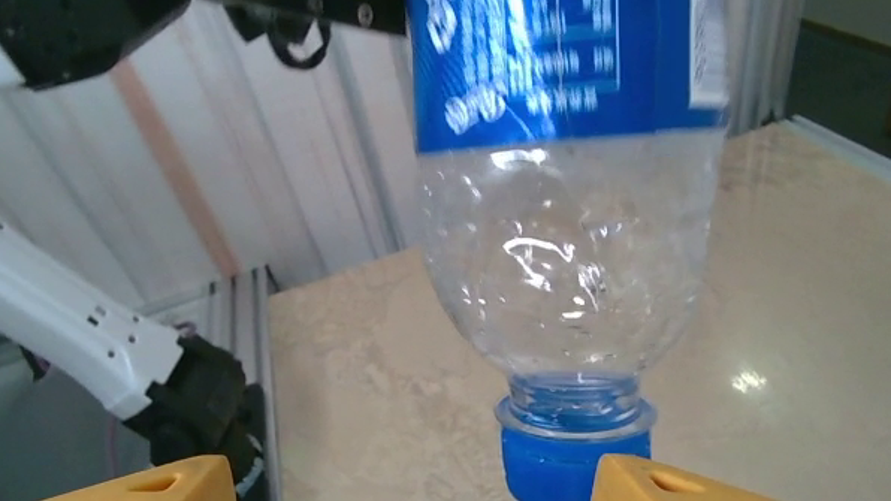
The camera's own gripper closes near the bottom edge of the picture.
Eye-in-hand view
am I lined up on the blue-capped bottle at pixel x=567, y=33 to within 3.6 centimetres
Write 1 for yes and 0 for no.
0
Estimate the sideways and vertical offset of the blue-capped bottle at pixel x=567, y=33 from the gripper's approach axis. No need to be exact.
Go 2 centimetres to the right and 6 centimetres up.
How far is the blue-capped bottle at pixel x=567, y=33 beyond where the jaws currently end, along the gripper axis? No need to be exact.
Roughly 3 centimetres ahead of the tips.
